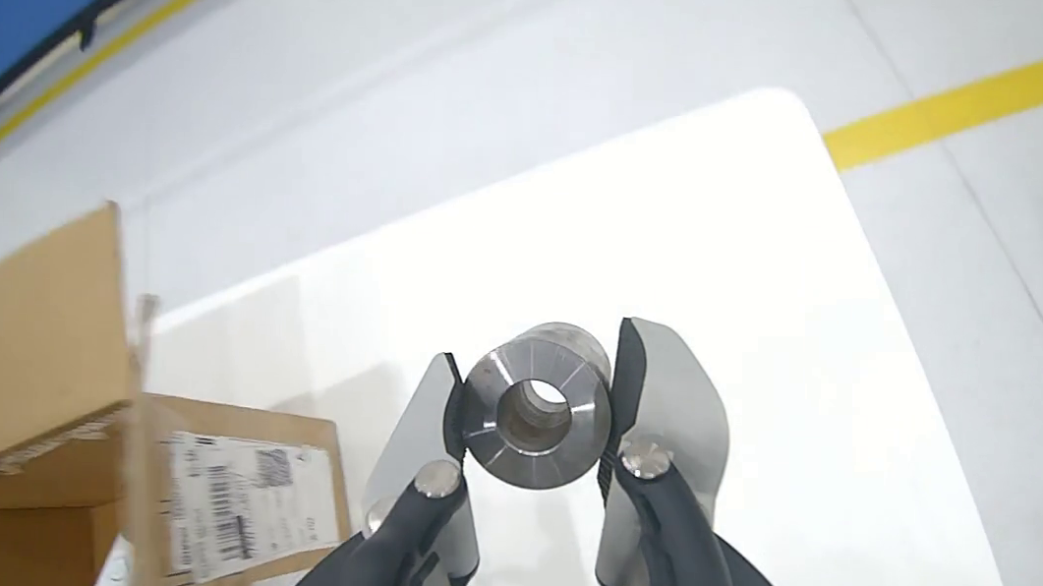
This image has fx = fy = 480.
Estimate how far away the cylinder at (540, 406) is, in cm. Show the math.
Physical size ≈ 3.4 cm
Edges: (464, 406), (609, 406)
Size in pixels = 609 - 464 = 145 px
Distance from the camera = focal length · physical size / size in pixels = 480 · 3.4 / 145 = 11.3 cm
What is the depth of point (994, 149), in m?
0.869
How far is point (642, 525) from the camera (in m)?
0.079
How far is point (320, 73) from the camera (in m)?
1.375
